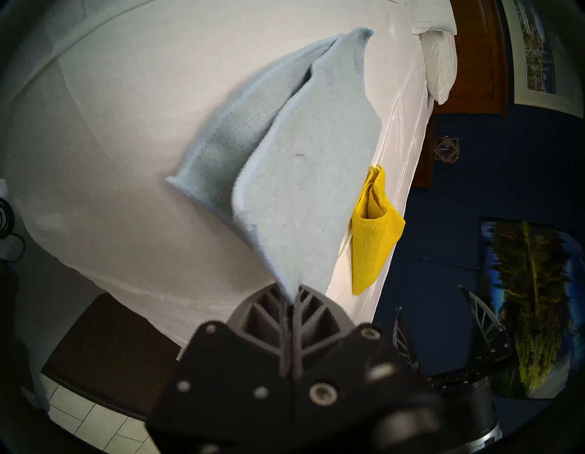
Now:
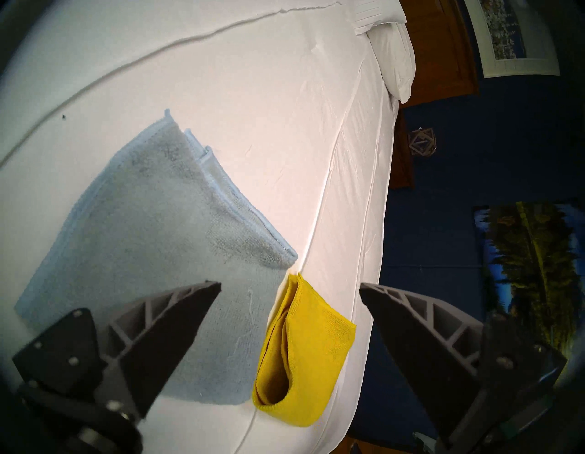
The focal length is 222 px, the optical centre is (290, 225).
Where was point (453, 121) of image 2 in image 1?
[478, 136]
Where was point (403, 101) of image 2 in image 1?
[440, 102]
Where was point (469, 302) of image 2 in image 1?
[463, 298]
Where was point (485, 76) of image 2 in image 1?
[515, 102]
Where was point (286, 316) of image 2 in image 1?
[373, 184]
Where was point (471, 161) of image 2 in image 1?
[488, 176]
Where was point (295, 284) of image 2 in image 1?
[376, 171]
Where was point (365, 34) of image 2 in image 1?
[419, 35]
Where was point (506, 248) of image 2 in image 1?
[504, 258]
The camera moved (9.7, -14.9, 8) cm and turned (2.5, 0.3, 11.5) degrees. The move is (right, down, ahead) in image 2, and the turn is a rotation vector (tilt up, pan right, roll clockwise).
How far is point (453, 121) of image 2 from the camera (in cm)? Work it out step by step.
Same point in image 1: (478, 136)
Lens distortion: too large to triangulate
Estimated depth ≈ 155.1 cm
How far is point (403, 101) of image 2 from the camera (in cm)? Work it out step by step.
Same point in image 1: (440, 102)
Lens distortion: too large to triangulate
Estimated depth ≈ 104.4 cm
